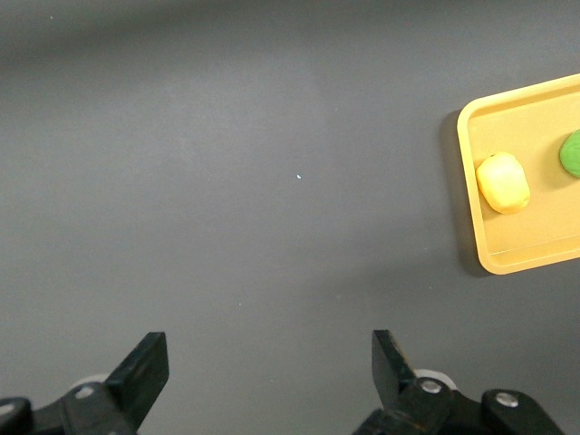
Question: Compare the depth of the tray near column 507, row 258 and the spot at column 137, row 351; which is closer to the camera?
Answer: spot at column 137, row 351

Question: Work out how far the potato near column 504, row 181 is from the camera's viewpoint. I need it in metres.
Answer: 0.487

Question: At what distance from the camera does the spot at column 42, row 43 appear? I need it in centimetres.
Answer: 51.4

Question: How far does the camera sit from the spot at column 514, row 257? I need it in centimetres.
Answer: 53.8

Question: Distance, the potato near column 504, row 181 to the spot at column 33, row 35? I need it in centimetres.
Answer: 71.0

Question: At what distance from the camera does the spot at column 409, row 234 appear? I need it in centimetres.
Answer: 54.9

